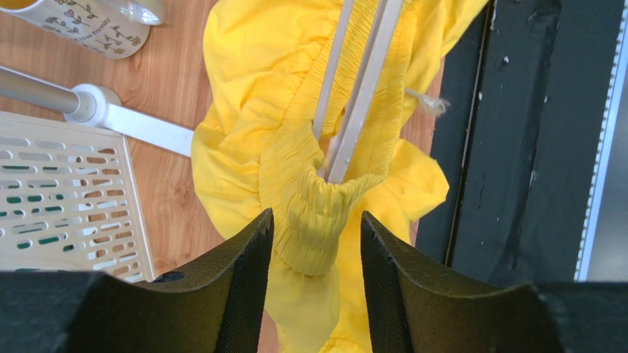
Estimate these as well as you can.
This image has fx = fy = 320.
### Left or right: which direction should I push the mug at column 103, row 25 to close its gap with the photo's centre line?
right

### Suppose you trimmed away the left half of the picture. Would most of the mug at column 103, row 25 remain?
no

